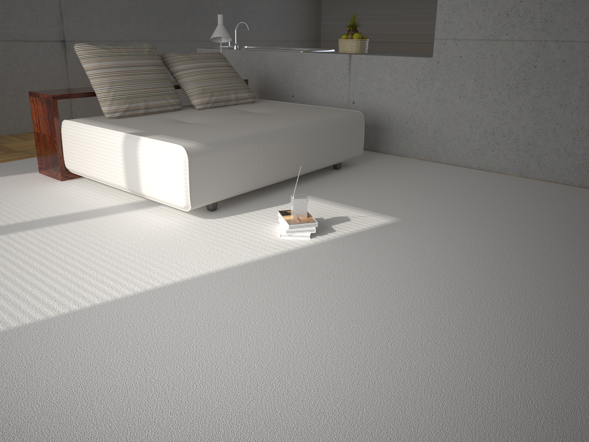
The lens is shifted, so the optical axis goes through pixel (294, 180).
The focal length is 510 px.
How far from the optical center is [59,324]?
2.18 m

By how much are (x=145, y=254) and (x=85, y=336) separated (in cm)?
82

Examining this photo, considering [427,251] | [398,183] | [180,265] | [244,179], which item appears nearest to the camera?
[180,265]

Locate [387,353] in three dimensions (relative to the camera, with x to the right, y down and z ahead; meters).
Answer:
(0.37, 0.68, 2.01)

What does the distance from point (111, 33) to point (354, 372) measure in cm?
632

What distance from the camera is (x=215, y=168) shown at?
134 inches

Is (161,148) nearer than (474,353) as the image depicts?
No

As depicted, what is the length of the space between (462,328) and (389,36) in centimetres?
817

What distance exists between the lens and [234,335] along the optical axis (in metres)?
2.12

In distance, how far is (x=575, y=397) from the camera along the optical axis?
178cm

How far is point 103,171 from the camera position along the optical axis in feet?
12.6

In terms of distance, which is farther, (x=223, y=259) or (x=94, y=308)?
(x=223, y=259)

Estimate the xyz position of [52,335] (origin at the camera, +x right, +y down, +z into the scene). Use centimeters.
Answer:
(-100, 64, 210)

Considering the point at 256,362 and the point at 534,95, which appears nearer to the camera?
the point at 256,362

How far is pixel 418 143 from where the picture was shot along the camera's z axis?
204 inches

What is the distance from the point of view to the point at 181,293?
2.45m

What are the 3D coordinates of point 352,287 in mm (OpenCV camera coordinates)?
(291, 534, 2533)

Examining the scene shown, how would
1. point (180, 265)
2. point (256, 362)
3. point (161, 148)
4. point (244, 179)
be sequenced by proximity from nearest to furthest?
point (256, 362) < point (180, 265) < point (161, 148) < point (244, 179)

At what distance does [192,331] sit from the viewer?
2142mm

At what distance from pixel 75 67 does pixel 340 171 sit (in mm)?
4054

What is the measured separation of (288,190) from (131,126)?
4.30ft

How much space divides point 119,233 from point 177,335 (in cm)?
125

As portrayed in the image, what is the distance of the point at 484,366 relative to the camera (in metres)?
1.94
